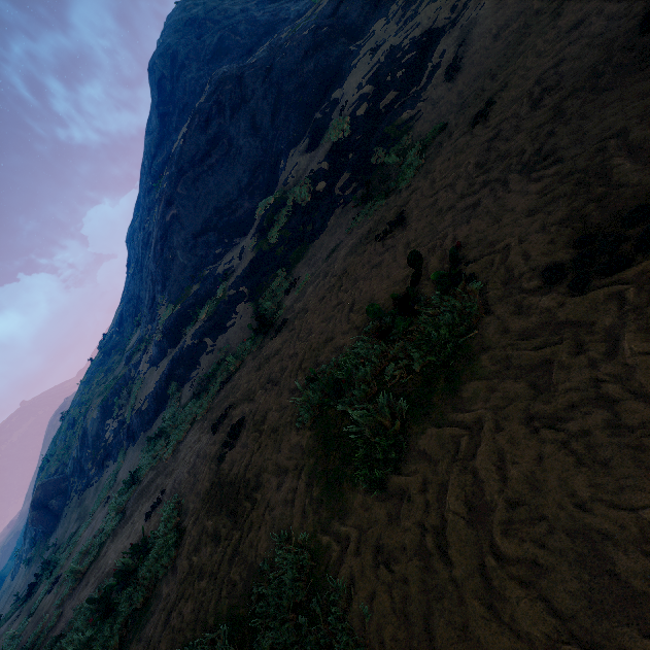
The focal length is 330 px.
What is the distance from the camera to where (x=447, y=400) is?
2728mm

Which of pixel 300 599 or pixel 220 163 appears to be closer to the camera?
pixel 300 599

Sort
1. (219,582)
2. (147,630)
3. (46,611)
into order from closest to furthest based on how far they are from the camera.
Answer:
(219,582) < (147,630) < (46,611)

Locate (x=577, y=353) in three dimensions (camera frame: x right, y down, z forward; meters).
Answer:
(1.62, 0.18, 2.11)

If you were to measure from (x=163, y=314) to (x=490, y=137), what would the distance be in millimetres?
18950

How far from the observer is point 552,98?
4.66 m

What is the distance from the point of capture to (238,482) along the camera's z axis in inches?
198

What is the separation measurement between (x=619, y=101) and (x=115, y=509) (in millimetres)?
15153

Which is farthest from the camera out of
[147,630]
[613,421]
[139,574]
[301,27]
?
[301,27]

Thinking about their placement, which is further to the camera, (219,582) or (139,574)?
(139,574)

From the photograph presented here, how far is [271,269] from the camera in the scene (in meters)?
13.7

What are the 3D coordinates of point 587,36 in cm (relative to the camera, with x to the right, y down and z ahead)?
(398, -437, 502)

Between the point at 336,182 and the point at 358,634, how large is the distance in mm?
12757

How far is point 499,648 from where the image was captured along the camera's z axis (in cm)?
152

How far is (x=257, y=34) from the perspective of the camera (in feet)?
87.8

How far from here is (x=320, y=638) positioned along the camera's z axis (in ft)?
7.49

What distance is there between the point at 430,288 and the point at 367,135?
32.6ft

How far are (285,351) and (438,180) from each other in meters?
4.70

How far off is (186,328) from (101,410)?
505 inches

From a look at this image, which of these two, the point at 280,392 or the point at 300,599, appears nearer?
the point at 300,599

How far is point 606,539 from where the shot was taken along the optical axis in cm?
148

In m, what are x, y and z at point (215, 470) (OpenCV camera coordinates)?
(-2.07, 2.74, 6.21)

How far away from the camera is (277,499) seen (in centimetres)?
383
